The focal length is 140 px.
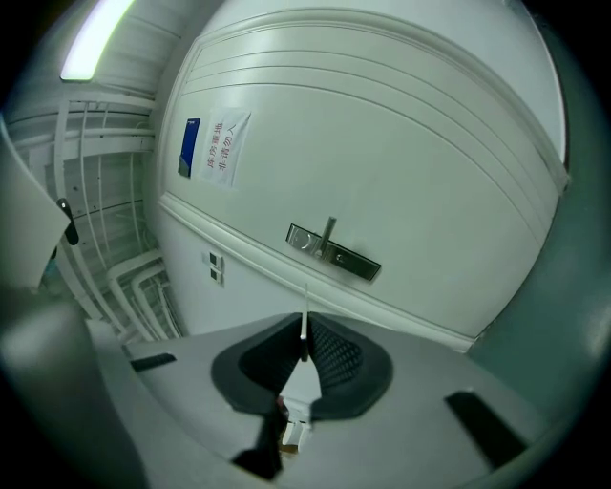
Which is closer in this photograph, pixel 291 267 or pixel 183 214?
pixel 291 267

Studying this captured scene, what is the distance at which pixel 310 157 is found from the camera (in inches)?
15.42

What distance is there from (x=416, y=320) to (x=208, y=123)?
1.196 metres

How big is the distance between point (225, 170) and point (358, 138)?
48.2 cm

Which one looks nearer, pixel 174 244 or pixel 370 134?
pixel 370 134

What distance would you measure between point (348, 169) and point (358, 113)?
0.554 ft

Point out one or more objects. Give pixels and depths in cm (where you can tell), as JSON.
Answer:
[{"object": "lock plate", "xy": [334, 252], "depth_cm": 46.6}, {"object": "key", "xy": [305, 317]}]

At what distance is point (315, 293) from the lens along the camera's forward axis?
54.0 centimetres

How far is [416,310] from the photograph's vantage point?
0.459 meters

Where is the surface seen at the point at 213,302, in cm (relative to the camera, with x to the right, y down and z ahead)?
(-64.7, 41.2, 86.1)

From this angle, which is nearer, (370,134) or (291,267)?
(370,134)

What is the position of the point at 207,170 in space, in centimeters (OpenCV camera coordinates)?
(-42.3, -31.1, 50.8)

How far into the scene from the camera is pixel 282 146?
0.401 meters

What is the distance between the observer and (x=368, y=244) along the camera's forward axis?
1.425 ft

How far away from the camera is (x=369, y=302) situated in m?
0.501

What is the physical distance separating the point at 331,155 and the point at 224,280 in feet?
2.541

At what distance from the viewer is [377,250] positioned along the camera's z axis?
432 millimetres

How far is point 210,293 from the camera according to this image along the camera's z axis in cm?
83.2
